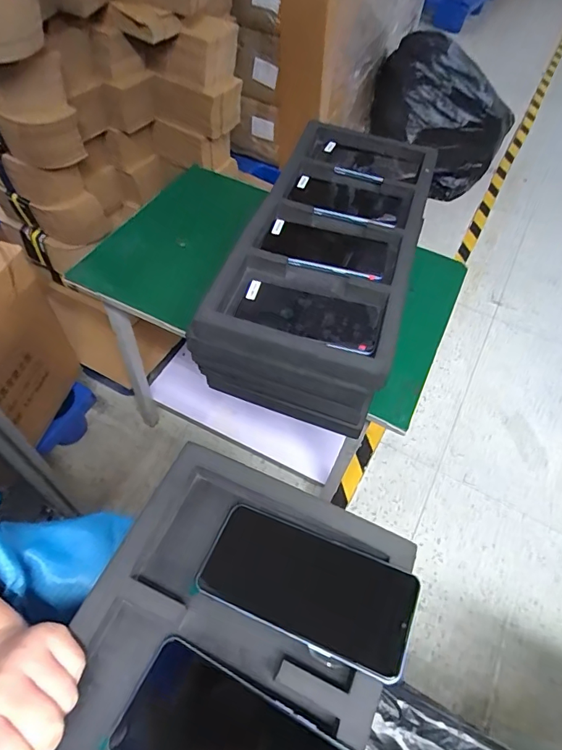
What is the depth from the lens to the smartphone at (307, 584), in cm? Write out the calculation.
Edge pixels: (215, 543), (410, 633)
True size parallel to the image plane: about 16.8 cm
Size in the image = sqrt((410 - 215)^2 + (633 - 543)^2) = 215 px
Focal length: about 450 px
Depth = focal length * true size / size in the image = 450 * 16.8 / 215 = 35.2 cm
